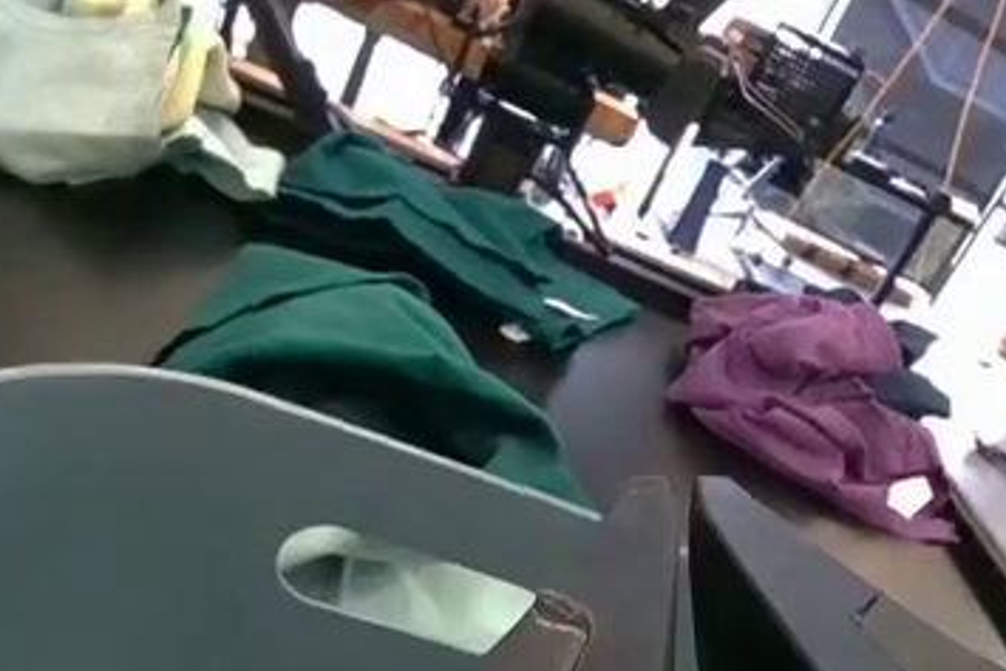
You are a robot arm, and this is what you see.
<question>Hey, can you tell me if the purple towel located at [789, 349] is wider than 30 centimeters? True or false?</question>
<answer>false</answer>
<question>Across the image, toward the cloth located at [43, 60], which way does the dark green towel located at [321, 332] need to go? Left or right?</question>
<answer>left</answer>
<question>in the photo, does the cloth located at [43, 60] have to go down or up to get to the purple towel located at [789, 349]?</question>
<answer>down</answer>
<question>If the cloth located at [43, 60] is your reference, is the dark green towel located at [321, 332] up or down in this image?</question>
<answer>down</answer>
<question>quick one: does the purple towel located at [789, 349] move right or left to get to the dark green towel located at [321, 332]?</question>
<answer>left</answer>
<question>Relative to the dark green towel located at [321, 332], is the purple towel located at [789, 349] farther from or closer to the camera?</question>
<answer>farther</answer>
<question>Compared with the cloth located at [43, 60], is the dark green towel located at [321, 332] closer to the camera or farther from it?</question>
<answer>closer</answer>
